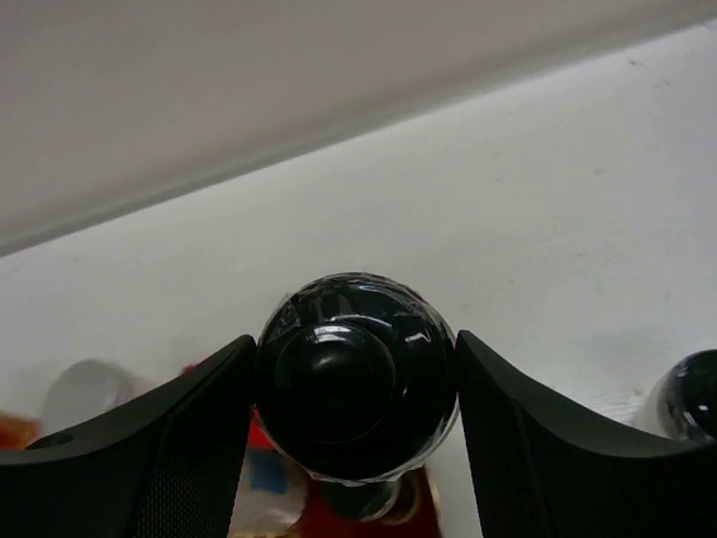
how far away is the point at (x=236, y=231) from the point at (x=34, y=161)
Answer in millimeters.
266 millimeters.
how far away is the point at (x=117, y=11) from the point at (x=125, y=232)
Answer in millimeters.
266 millimeters.
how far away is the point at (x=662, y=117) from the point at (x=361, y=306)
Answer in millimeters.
455 millimeters.
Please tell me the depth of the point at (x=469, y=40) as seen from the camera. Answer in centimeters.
50.9 centimeters.
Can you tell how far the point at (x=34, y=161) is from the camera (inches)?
23.6 inches.
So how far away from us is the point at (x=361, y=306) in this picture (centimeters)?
13.6 centimeters.
